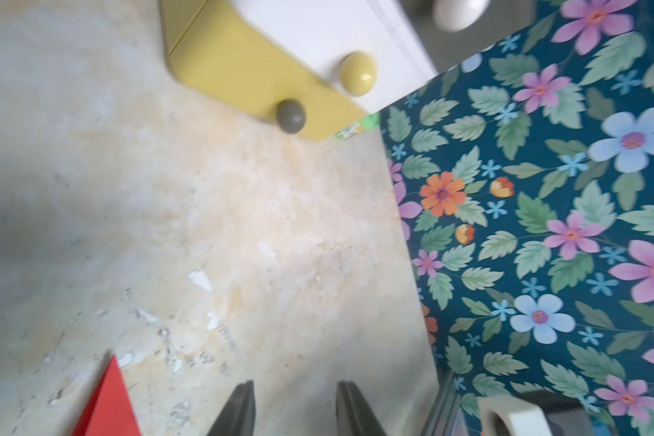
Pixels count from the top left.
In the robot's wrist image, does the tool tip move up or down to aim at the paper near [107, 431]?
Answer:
down
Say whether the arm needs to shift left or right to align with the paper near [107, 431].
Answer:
left
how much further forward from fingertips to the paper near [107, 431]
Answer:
approx. 2.2 centimetres
